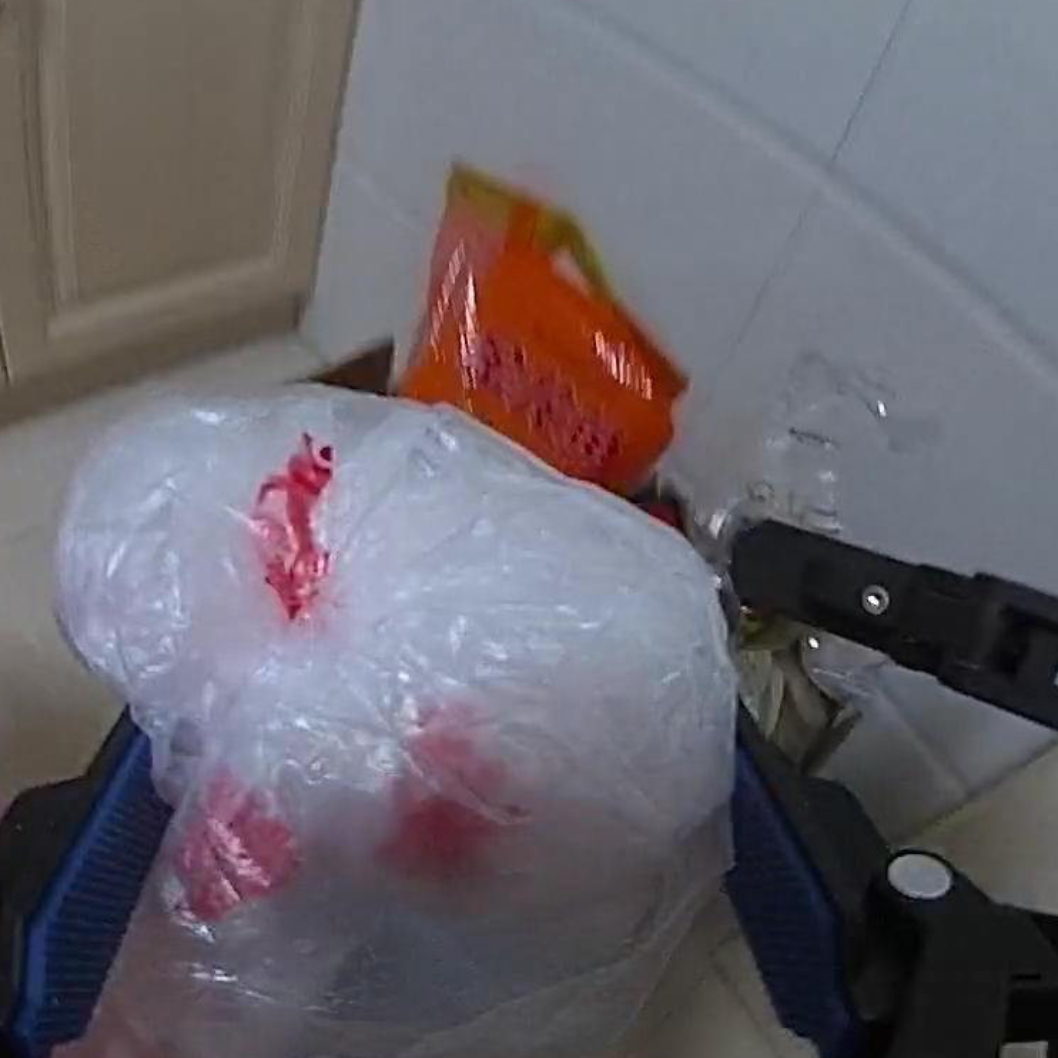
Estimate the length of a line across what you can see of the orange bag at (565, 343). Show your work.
True span ≈ 25.3 cm
Opposite edges: (428, 278), (682, 398)
Span in the image = sqrt((682 - 428)^2 + (398 - 278)^2) = 281 px
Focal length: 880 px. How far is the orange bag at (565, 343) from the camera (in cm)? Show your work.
Depth = focal length * true span / span in the image = 880 * 25.3 / 281 = 79.2 cm
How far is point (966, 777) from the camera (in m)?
0.604
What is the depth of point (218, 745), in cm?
10.0
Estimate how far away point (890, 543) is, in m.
0.587
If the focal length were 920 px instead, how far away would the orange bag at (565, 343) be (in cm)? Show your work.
Depth = focal length * true span / span in the image = 920 * 25.3 / 281 = 82.8 cm
